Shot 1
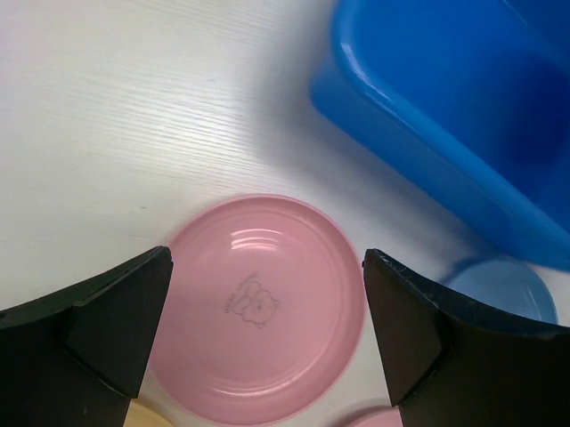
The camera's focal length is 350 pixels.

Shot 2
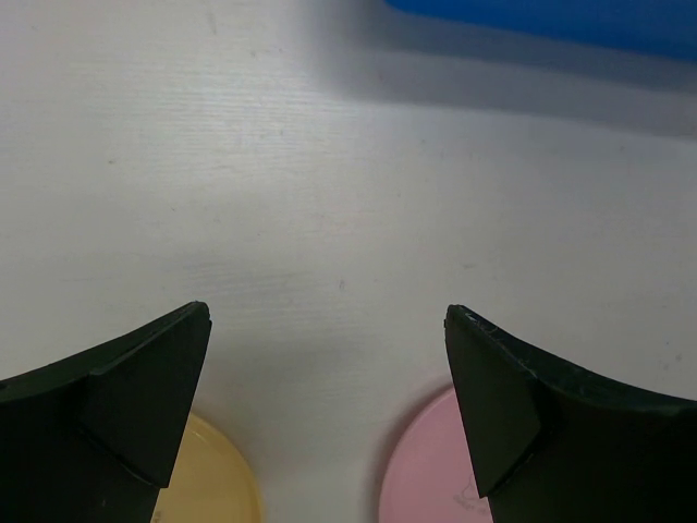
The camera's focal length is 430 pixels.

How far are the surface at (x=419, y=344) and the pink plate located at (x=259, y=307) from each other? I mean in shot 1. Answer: approx 239 millimeters
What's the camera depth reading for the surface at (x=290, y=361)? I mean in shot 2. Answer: Roughly 306 millimeters.
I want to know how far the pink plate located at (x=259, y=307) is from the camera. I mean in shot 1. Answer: 317 millimeters or so.
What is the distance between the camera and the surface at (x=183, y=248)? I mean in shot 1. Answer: Close to 289 millimeters.
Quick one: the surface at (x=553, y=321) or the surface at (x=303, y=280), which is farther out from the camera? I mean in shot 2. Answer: The surface at (x=553, y=321) is deeper.
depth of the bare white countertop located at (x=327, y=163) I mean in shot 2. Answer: Approximately 300 millimeters.
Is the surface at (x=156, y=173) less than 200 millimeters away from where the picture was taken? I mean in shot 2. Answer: No.
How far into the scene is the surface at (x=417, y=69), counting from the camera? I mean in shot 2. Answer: Maybe 309 millimeters.
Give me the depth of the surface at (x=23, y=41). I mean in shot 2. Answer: 253 millimeters or so.
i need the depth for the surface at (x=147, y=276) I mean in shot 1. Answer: Looks like 125 millimeters.
